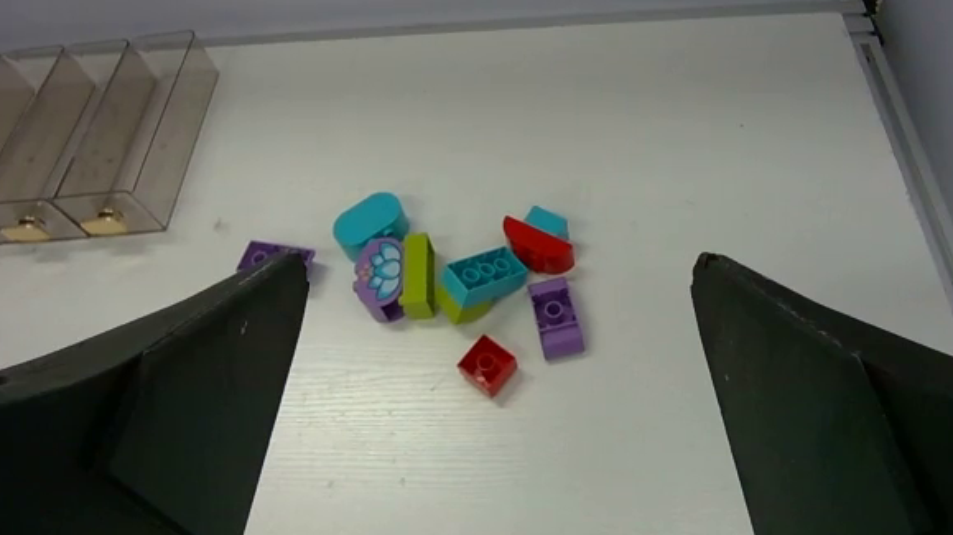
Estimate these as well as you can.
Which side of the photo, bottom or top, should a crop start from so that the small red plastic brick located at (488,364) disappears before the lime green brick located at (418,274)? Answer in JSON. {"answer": "bottom"}
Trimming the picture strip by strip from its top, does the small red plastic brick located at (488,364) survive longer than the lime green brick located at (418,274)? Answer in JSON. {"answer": "yes"}
